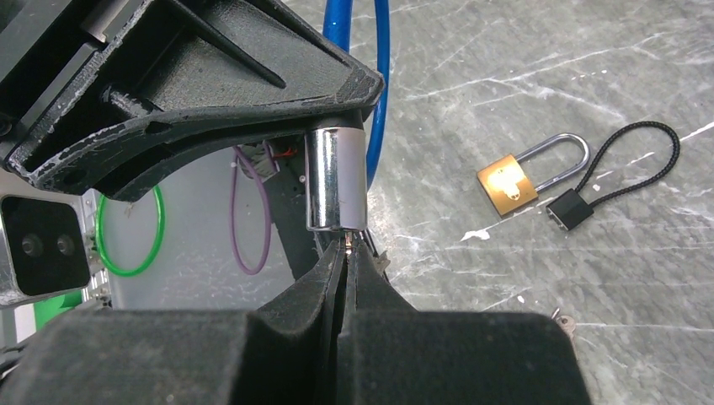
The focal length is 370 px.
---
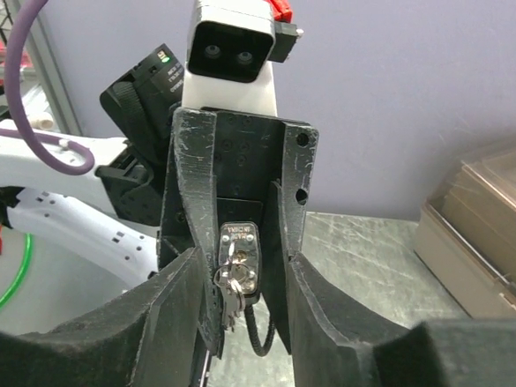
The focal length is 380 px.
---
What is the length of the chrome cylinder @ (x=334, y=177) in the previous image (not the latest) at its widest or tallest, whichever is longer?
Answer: 40mm.
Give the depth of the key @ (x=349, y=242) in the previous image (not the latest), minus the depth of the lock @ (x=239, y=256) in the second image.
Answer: -30mm.
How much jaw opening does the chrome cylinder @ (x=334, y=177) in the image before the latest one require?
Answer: 24mm.
